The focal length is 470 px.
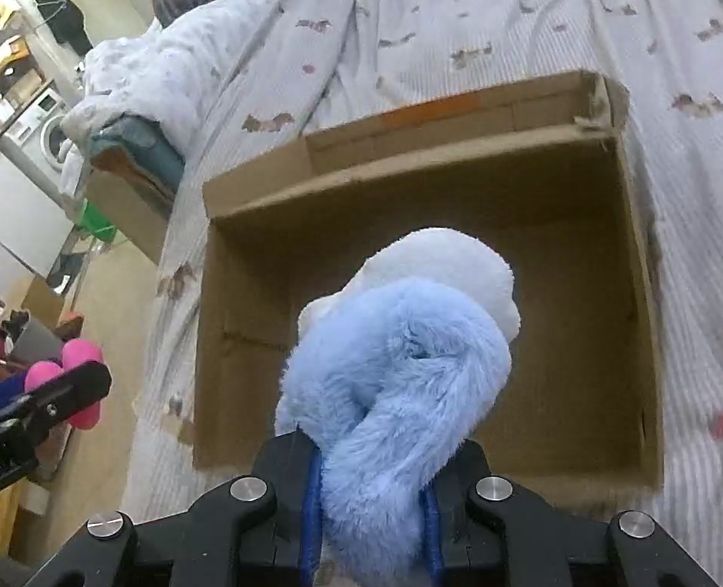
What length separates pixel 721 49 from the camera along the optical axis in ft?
1.274

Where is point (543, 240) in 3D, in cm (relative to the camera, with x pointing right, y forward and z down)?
(13.2, 32.1, -3.8)

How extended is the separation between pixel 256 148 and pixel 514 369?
496 mm

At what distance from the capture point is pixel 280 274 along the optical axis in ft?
1.325

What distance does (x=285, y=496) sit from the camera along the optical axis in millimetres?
79

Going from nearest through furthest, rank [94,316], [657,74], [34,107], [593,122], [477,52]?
[593,122]
[657,74]
[477,52]
[94,316]
[34,107]

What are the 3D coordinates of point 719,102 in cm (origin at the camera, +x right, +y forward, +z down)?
(36.4, 34.3, -19.3)

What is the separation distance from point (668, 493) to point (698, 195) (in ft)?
0.794

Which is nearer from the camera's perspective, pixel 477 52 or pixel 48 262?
pixel 477 52

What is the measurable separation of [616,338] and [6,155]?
306.6 cm

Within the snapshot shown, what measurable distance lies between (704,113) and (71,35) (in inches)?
142.08

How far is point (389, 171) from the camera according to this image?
27.2 cm

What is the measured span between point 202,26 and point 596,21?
0.708 metres

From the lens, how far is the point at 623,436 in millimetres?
256

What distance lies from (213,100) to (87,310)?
156.3 centimetres

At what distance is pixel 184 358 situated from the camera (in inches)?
19.38

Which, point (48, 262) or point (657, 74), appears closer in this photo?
point (657, 74)

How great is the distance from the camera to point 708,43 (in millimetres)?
405

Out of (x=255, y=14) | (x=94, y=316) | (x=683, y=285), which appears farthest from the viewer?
(x=94, y=316)

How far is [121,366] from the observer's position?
4.839ft

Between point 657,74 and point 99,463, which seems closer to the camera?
point 657,74

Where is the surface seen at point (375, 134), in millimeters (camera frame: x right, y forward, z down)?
(14, 447, -158)

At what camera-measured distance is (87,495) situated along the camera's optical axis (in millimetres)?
1171
